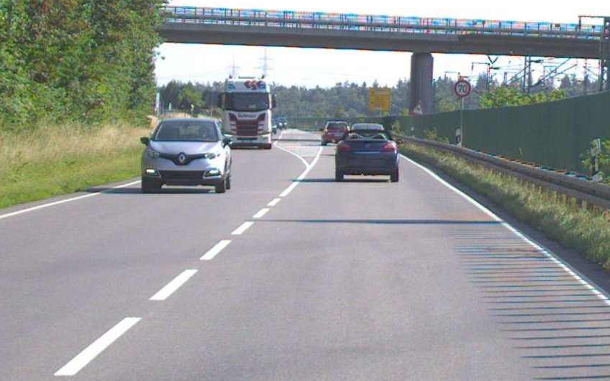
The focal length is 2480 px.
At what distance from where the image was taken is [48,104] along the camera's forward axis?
75.1 metres

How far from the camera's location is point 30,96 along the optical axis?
236 ft

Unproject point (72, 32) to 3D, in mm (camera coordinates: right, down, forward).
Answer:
(-7099, -4797, 76249)

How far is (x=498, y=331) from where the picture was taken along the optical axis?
1770 centimetres

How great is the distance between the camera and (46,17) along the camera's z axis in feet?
224

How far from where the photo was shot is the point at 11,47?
64.0 meters

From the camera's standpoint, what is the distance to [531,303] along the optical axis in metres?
20.5

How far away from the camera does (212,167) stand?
174 ft

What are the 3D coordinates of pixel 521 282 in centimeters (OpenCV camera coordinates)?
(202, 86, 2310)

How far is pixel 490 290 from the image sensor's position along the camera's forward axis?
72.1 feet

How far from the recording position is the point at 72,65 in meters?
77.8
